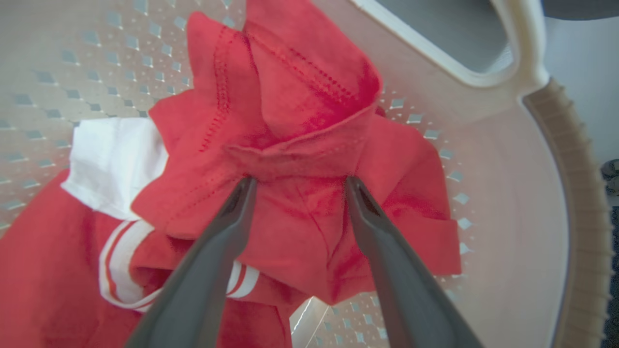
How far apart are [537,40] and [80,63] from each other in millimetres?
183

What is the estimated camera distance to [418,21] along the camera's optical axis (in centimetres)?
27.5

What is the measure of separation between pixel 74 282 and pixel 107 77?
0.355 ft

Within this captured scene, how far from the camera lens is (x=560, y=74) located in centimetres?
28.9

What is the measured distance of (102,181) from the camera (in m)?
0.123

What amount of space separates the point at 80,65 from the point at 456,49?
1.127 ft

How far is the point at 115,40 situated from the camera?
0.111 m

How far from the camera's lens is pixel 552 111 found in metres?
0.077

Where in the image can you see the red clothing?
[300, 111]

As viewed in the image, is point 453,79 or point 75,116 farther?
point 75,116

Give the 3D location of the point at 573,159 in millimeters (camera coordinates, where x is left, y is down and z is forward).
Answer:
(-92, -2, 78)

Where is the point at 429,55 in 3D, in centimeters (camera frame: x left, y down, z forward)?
(-4.8, -4.5, 9.4)

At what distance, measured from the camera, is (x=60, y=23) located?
89mm

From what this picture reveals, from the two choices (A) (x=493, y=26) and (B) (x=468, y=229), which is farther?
(A) (x=493, y=26)

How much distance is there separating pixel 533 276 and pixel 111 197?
7.78 inches

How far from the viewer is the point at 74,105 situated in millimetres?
117

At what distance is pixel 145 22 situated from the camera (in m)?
0.112

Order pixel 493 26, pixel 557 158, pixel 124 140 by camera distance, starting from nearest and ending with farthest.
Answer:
pixel 557 158 < pixel 124 140 < pixel 493 26
